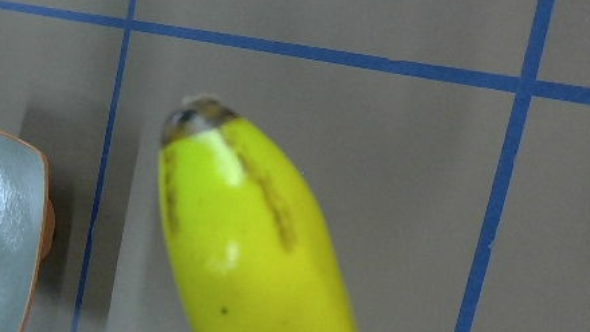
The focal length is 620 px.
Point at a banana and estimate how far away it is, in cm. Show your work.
Position in the image: (264, 296)
Opposite edges: (189, 322), (340, 277)
Apparent size = √((340 − 189)² + (322 − 277)²) = 158 px
Physical size ≈ 3.7 cm
Distance = focal length × physical size / apparent size = 620 × 3.7 / 158 = 14.5 cm
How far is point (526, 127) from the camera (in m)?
0.393
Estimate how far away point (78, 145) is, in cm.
68.2
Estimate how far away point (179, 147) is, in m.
0.137
